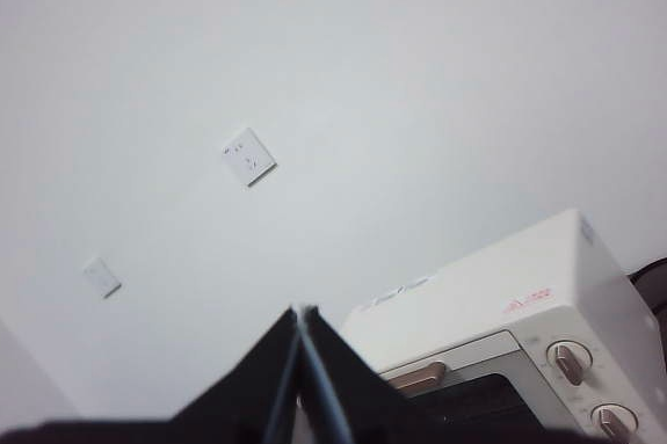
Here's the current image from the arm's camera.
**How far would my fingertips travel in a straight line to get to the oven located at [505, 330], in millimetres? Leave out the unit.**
411

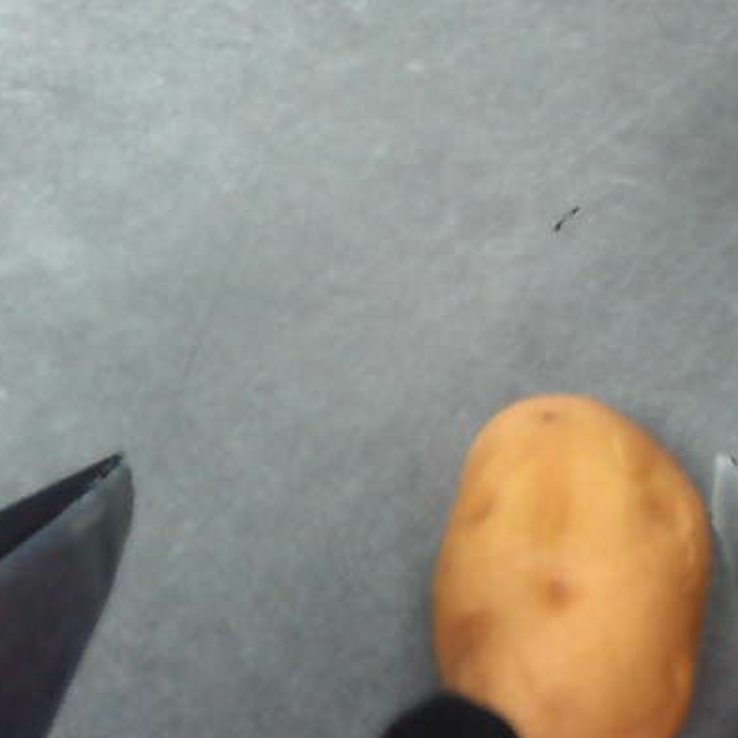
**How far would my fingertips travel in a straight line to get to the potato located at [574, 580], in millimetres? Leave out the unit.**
63

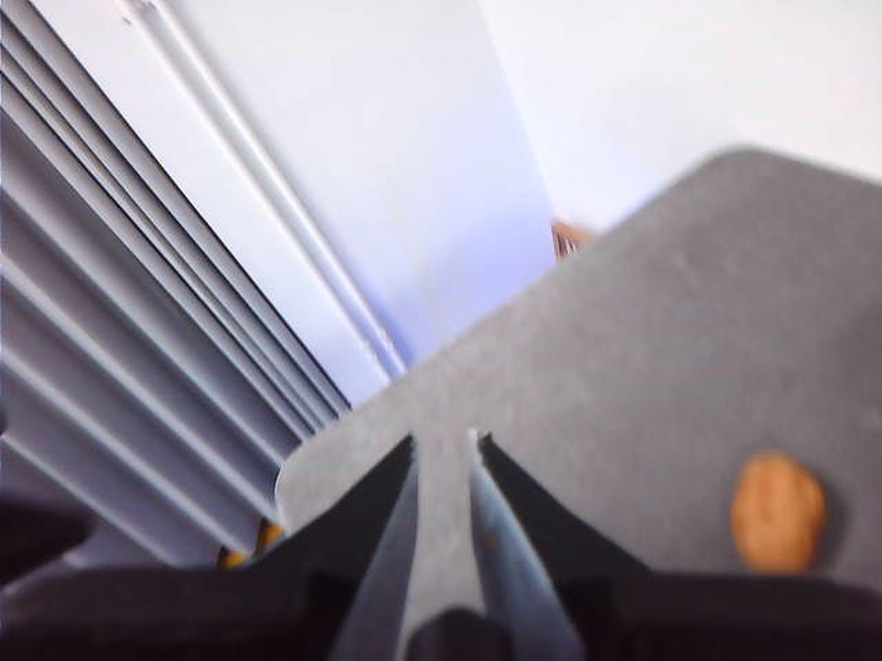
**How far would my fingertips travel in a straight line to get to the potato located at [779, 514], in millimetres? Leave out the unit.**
417

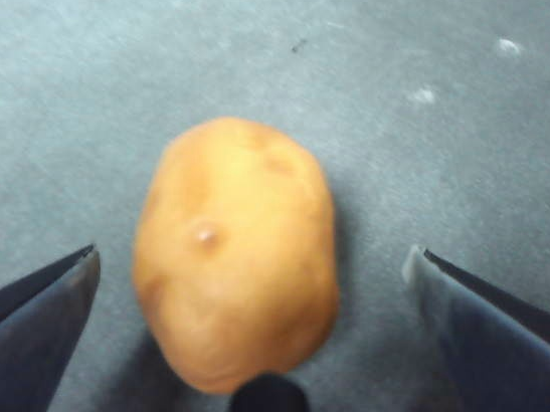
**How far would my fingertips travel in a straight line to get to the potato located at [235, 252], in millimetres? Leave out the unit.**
18

